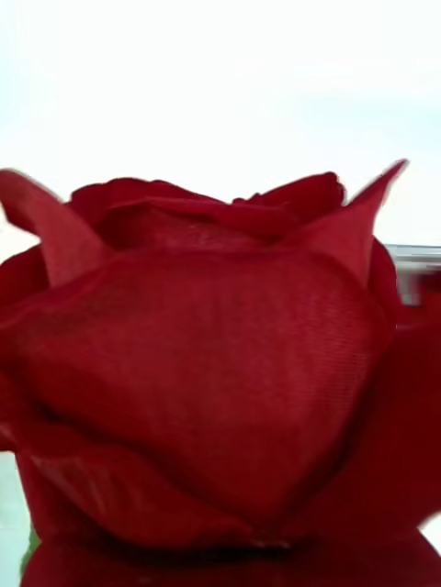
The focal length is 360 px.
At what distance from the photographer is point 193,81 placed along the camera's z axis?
0.242 metres

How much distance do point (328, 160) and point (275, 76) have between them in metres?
0.067

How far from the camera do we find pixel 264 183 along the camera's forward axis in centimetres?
25.6

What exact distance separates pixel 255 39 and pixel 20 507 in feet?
1.318

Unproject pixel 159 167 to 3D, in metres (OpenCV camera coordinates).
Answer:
(-0.039, -0.089, 0.252)

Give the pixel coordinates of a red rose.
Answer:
(203, 366)

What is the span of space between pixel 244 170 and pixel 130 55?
106 mm

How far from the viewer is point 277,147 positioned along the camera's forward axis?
252 millimetres

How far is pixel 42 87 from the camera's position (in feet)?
0.786

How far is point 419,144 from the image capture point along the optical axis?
0.254 m

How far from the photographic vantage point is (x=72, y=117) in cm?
24.4

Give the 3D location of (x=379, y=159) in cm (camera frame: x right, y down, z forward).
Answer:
(11.7, -9.7, 25.5)

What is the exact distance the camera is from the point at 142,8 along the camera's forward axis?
232mm

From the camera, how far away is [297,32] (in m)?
0.238

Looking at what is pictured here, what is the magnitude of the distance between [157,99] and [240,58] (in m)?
0.062
